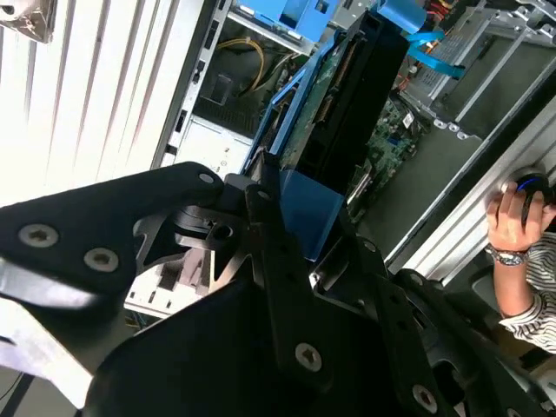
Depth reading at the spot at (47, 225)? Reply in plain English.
Around 6.9 centimetres.
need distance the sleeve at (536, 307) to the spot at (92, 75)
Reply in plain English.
It comes to 96.8 centimetres.
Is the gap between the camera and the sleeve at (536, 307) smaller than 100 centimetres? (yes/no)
yes
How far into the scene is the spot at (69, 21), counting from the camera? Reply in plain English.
Its depth is about 45.6 centimetres.
